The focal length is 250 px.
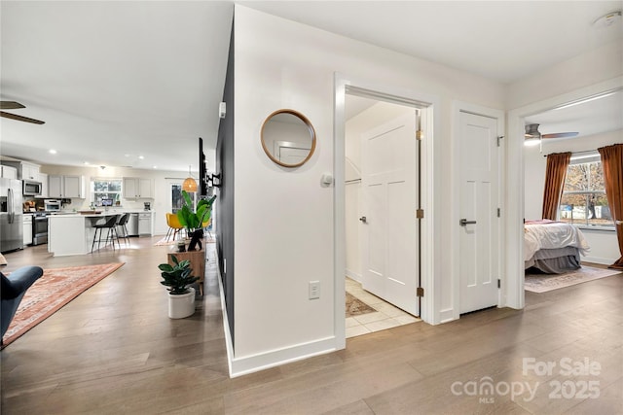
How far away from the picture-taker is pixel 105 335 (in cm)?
216

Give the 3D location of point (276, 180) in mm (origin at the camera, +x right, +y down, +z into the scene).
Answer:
(-243, -191, 1758)

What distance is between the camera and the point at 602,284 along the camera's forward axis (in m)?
3.58

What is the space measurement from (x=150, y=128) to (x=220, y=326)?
3.91m

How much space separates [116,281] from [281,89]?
380 cm

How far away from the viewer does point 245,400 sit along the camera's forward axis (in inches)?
56.1

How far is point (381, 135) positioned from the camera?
2926 mm

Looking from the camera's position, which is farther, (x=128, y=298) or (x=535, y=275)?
(x=535, y=275)

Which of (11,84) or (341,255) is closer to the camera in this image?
(341,255)

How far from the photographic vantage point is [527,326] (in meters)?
2.30

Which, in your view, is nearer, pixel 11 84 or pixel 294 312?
pixel 294 312

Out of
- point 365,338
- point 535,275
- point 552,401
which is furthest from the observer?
point 535,275

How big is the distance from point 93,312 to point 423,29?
4.05 m

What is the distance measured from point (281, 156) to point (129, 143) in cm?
532

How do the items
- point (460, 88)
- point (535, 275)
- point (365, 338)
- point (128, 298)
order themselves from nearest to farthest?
point (365, 338) → point (460, 88) → point (128, 298) → point (535, 275)

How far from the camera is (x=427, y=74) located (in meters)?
2.32

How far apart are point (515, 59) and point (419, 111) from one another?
0.96 m

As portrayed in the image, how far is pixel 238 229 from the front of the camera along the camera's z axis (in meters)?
1.65

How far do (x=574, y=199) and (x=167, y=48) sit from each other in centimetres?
784

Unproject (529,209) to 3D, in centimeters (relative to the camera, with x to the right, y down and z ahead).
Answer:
(523, 5, 602)

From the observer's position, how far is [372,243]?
3.12m

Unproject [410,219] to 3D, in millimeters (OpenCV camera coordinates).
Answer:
(995, 118, 2521)

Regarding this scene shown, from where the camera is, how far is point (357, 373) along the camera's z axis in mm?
1662
